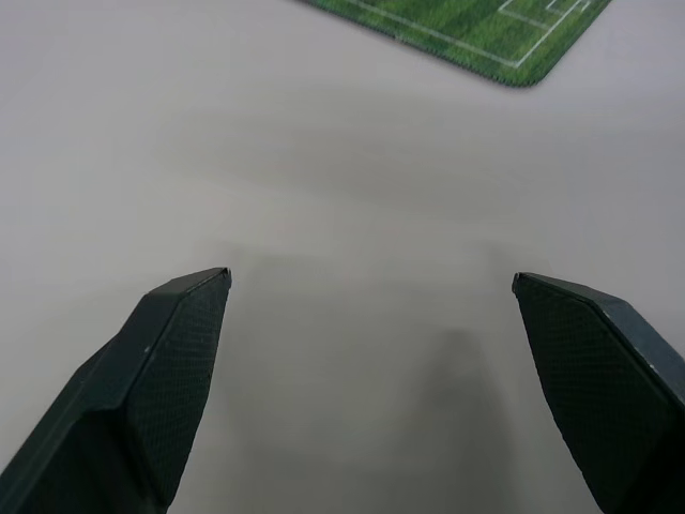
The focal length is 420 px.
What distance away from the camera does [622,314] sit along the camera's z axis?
7.0cm

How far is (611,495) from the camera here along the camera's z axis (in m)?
0.066

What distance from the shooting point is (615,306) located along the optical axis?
0.232ft

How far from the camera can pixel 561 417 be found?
0.080 meters

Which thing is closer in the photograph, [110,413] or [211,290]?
[110,413]

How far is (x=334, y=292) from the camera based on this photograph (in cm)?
11.6

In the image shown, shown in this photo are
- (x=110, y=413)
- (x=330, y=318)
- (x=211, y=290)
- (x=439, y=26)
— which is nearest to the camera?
(x=110, y=413)

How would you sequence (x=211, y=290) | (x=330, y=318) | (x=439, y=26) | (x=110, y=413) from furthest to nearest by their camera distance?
(x=439, y=26), (x=330, y=318), (x=211, y=290), (x=110, y=413)

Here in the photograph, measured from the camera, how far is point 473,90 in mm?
178

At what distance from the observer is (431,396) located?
10.3 cm

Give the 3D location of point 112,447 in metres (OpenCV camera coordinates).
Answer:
(-0.032, 0.026, 0.057)

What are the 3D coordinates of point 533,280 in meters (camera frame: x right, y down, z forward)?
(0.042, 0.005, 0.091)

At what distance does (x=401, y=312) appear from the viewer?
0.114 m

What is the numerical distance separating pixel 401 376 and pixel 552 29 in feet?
0.637

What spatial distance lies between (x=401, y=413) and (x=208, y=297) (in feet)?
0.172

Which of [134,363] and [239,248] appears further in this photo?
[239,248]

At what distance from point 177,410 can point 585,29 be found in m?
0.245

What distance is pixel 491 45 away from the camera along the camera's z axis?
19.6cm

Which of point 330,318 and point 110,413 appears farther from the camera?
point 330,318

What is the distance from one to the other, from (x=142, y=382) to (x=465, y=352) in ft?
0.253

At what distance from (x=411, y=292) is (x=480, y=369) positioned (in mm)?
26

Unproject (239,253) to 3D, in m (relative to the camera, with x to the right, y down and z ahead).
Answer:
(-0.029, -0.002, 0.120)

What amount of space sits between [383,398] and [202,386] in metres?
0.043
